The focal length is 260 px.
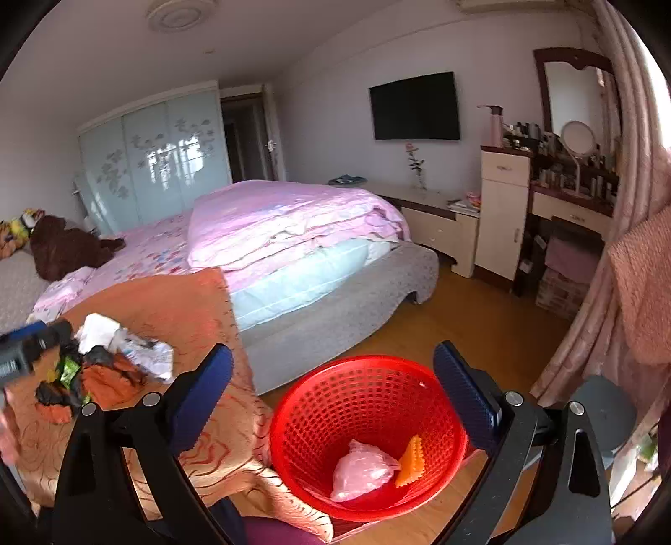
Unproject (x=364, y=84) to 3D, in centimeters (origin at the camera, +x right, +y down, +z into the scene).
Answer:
(30.0, -183.9, 197.1)

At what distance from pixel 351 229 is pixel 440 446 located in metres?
0.876

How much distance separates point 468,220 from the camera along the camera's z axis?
1.309 meters

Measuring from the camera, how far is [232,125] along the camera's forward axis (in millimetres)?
3408

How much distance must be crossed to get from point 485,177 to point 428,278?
2.067ft

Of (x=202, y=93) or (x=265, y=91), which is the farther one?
(x=265, y=91)

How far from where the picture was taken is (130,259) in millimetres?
1112

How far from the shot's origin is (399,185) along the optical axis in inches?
86.39

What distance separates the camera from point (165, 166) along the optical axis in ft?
9.342

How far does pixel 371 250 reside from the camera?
1.087 meters

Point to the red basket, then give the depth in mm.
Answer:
[369, 436], 363 mm

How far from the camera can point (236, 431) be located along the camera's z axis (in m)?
0.187

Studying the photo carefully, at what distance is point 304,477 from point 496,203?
1.394 meters

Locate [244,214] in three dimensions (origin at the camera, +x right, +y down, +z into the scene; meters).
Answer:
(-0.343, -0.237, 0.943)

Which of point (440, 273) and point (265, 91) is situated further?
point (265, 91)

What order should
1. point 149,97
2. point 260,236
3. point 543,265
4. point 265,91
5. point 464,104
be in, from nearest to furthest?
point 260,236
point 543,265
point 464,104
point 149,97
point 265,91

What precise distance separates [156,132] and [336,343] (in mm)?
3726

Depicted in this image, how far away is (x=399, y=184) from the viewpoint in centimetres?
219.4
